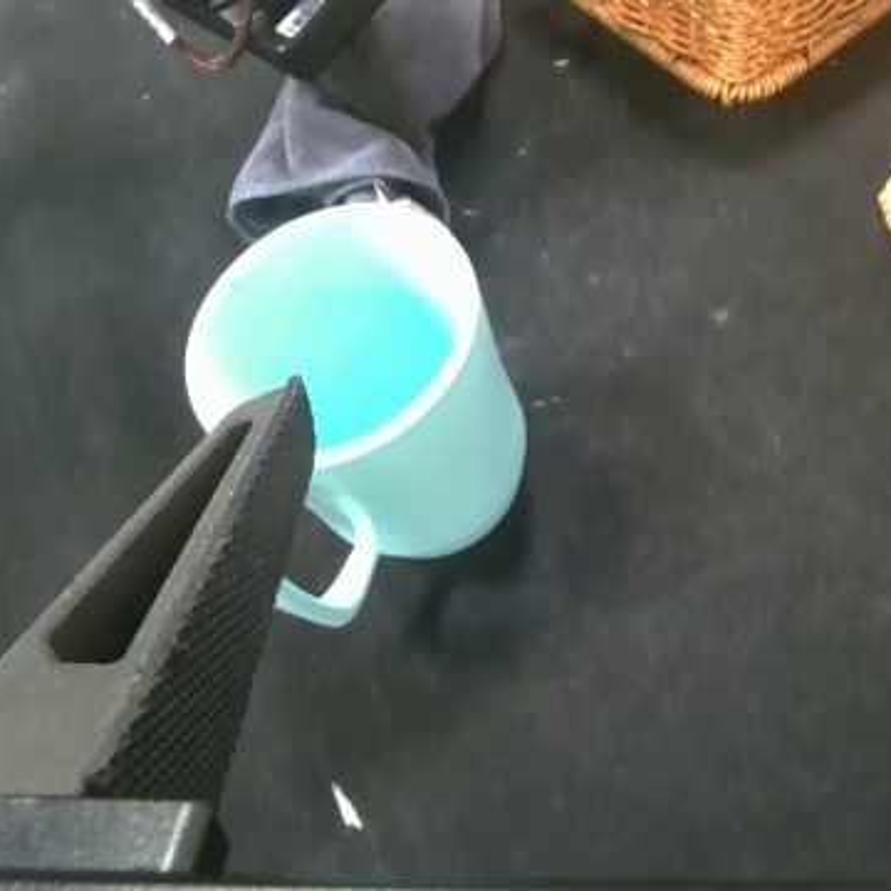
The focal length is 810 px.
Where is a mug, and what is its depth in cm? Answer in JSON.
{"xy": [342, 308], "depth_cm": 24.4}
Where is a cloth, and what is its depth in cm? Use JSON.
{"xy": [347, 139], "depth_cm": 31.3}
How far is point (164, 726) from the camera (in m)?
0.08
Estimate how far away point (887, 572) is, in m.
0.24
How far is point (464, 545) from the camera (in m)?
0.27
